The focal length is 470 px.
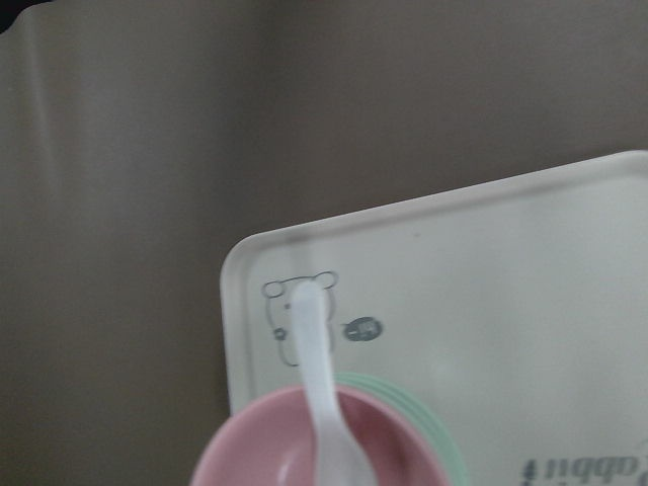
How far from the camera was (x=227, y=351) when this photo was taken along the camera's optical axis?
35.6cm

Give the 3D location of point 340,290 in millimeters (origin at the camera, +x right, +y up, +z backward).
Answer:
(11, -34, -330)

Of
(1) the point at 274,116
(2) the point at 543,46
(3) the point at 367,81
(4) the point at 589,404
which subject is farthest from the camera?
(1) the point at 274,116

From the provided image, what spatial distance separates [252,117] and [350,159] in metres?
0.093

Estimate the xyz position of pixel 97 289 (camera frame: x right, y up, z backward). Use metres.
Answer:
(-0.202, -0.042, -0.416)

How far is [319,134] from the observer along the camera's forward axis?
35.2 centimetres

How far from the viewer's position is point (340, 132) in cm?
34.5

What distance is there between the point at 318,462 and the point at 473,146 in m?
0.217

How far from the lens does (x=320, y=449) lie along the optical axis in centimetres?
25.7

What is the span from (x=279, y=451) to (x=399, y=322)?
0.366 ft

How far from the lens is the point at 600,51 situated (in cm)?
28.6

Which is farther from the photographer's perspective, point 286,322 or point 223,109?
point 223,109

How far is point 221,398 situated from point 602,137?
31.6 cm

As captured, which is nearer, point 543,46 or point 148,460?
point 543,46

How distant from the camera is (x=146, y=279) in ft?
1.301

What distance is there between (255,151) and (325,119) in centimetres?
6.2

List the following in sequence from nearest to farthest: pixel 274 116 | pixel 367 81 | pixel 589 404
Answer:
pixel 589 404, pixel 367 81, pixel 274 116

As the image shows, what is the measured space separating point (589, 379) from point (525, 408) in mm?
40

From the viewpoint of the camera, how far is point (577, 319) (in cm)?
27.4

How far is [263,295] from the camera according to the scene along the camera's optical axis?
0.352 m

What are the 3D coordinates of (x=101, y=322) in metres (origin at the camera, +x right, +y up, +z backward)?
(-0.196, -0.071, -0.410)

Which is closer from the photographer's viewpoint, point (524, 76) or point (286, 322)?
point (524, 76)

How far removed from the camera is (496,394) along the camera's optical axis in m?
0.286
